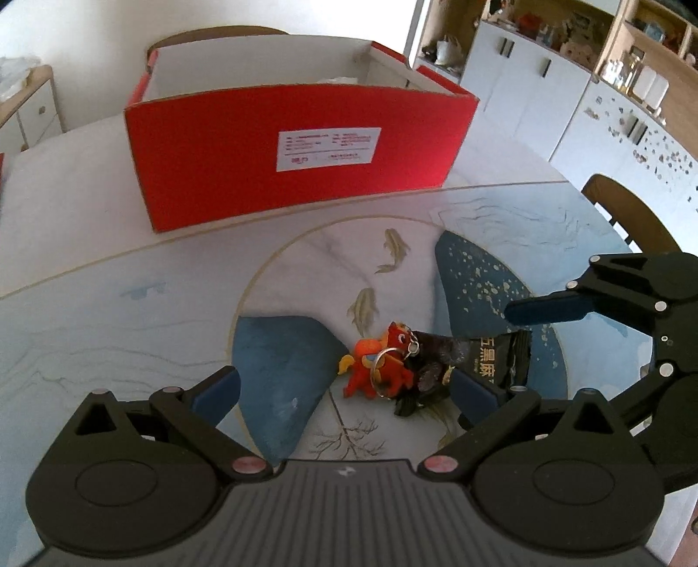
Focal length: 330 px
### Between the black snack packet located at (484, 361) and pixel (581, 258), which is further from where the shot was taken? Use a full sentence.
Given pixel (581, 258) and the black snack packet located at (484, 361), the farther one from the lens is pixel (581, 258).

### Which one is closer up, the small orange plush keychain located at (378, 366) or the open red cardboard box located at (296, 152)? Use a full sentence.
Out of the small orange plush keychain located at (378, 366) and the open red cardboard box located at (296, 152), closest to the camera is the small orange plush keychain.

### Which is farther away in this picture, pixel (259, 230) or pixel (466, 233)? Use a full sentence.
Seen from the camera, of pixel (259, 230) and pixel (466, 233) the further one is pixel (466, 233).

### If I drew a straight line from the small orange plush keychain located at (378, 366) to the black snack packet located at (484, 361), how long would it be in mm? Use a full sentence.
The distance from the small orange plush keychain located at (378, 366) to the black snack packet located at (484, 361) is 58 mm.

